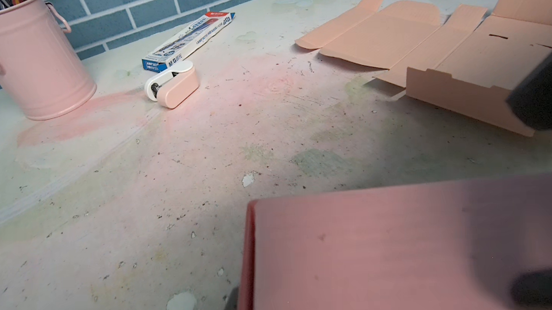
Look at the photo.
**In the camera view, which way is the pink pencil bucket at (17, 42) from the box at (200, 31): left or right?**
Left.

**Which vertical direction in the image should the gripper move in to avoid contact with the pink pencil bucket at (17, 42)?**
Down.

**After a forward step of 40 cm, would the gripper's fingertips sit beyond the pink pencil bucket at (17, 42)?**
Yes.

